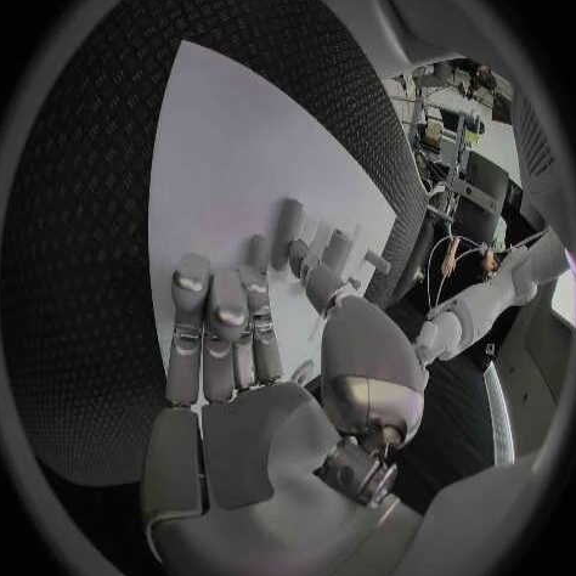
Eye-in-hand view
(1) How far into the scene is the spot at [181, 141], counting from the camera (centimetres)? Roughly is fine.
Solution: Roughly 7 centimetres
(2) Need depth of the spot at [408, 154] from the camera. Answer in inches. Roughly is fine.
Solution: Roughly 10 inches
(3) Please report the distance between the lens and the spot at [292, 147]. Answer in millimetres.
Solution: Roughly 112 millimetres
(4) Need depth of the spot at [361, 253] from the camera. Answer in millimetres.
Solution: Roughly 258 millimetres
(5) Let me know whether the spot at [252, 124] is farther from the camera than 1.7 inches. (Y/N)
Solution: Y
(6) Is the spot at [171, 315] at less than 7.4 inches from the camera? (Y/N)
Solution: Y
